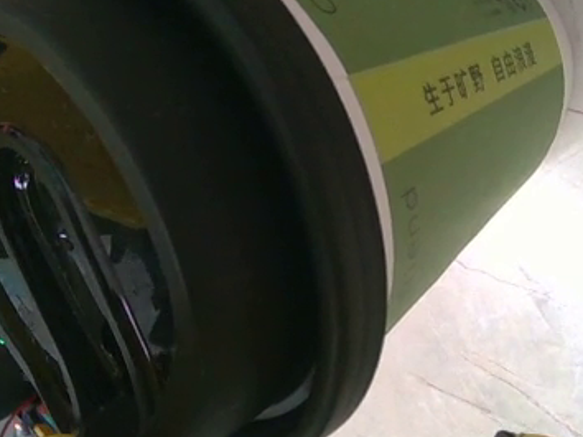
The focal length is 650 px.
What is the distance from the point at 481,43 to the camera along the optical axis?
111 millimetres

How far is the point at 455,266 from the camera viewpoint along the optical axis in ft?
0.636

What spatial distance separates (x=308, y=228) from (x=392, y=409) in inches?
7.18

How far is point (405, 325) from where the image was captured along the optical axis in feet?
0.710

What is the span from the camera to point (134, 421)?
0.089m

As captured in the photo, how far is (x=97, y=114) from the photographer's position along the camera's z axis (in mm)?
67

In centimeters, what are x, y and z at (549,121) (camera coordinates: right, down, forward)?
(5.6, -2.1, 14.1)

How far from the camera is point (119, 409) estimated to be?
0.095 meters

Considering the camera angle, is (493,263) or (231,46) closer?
(231,46)

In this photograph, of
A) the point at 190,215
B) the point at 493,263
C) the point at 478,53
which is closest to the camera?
the point at 190,215

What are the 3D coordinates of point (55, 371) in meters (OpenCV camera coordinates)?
(-0.040, 0.026, 0.108)

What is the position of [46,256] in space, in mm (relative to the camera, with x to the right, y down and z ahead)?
(-38, 6, 101)

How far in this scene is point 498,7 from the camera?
12.3cm

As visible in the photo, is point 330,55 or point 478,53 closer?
point 330,55

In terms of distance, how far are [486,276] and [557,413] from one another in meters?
0.045

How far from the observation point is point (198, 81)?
0.235 ft

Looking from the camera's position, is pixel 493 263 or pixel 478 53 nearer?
pixel 478 53

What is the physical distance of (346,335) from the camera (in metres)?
0.074

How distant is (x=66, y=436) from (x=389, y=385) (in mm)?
161

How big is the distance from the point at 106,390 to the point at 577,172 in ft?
0.400

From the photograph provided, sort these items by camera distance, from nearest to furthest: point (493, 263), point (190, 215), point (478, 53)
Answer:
point (190, 215) < point (478, 53) < point (493, 263)

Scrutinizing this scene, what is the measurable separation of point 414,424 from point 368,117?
17.6 centimetres
